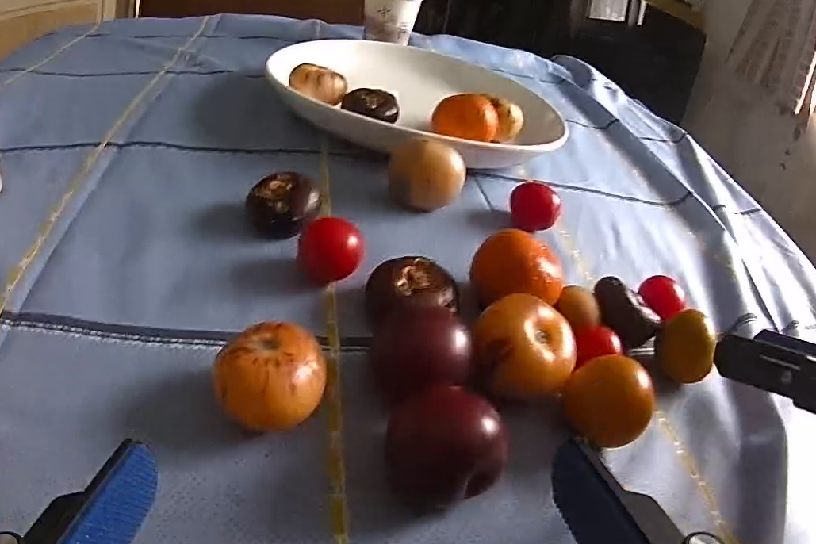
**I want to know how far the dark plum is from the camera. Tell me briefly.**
About 138 mm.

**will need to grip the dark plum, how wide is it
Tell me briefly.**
Something like 39 mm.

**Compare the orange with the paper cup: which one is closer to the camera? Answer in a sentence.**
The orange is closer to the camera.

